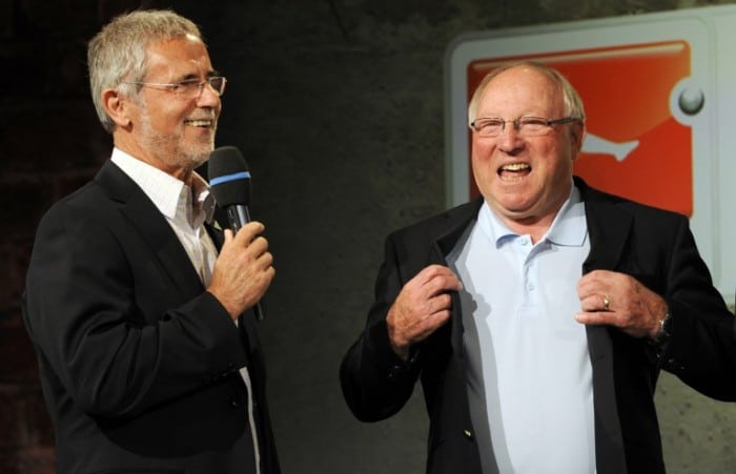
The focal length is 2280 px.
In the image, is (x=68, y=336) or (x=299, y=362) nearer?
(x=68, y=336)

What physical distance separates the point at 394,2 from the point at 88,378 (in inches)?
138

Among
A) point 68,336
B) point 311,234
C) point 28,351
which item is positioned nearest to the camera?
point 68,336

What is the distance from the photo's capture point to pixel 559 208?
4.98 m

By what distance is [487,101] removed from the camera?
4965mm

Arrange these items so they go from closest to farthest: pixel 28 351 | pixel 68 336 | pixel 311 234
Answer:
1. pixel 68 336
2. pixel 28 351
3. pixel 311 234

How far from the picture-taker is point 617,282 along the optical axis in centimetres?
434

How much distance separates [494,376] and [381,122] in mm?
2809

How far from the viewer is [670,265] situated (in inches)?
186

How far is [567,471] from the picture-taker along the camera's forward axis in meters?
4.50

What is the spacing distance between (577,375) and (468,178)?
8.54 feet

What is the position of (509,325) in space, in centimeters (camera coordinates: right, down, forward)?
(29, 18, 467)

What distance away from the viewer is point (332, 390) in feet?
24.5

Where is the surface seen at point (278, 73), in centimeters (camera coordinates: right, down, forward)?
(-30, -55, 760)

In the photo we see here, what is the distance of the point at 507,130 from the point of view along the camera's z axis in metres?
4.87

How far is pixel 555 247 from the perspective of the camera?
15.9ft

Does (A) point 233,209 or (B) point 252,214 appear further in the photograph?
(B) point 252,214

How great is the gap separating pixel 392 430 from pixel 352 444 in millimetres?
168

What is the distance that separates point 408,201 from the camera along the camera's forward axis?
7281mm

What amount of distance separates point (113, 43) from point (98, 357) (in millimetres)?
902

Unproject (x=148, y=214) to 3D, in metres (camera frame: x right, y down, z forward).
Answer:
(-0.42, -0.04, 4.39)

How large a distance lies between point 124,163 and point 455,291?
718 mm

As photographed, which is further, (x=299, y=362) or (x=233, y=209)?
(x=299, y=362)
